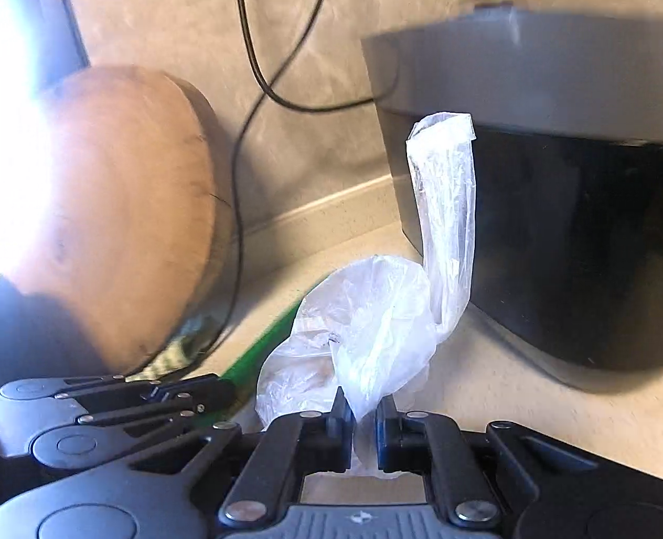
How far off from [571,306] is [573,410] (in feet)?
0.25

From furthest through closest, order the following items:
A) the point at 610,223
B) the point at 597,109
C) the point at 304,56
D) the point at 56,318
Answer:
the point at 304,56 → the point at 56,318 → the point at 610,223 → the point at 597,109

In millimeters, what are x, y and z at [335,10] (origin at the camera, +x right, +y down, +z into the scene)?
(-2, -306, 390)

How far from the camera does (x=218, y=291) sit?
0.39 metres

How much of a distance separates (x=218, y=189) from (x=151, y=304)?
0.400ft

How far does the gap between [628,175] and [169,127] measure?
33.1cm

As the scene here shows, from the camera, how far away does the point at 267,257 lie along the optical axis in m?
0.47

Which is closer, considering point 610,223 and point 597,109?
point 597,109

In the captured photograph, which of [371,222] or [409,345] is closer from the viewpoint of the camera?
[409,345]

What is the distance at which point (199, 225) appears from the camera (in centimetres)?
32.0

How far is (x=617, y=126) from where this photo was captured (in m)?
0.12

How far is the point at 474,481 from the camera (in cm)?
5.9

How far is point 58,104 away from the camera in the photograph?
1.020 ft

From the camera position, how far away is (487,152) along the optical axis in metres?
0.17

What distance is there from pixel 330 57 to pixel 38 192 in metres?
0.36

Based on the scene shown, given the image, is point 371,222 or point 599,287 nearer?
point 599,287

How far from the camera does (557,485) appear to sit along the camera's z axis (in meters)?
0.05

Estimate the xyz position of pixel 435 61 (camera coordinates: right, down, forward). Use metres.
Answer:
(0.053, -0.113, 0.184)

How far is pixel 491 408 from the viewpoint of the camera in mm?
223

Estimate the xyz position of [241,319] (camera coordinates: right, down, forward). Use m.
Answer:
(-0.096, 0.052, 0.409)

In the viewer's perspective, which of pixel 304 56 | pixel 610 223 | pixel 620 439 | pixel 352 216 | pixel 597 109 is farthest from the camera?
pixel 352 216

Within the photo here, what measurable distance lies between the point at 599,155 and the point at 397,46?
0.15 metres
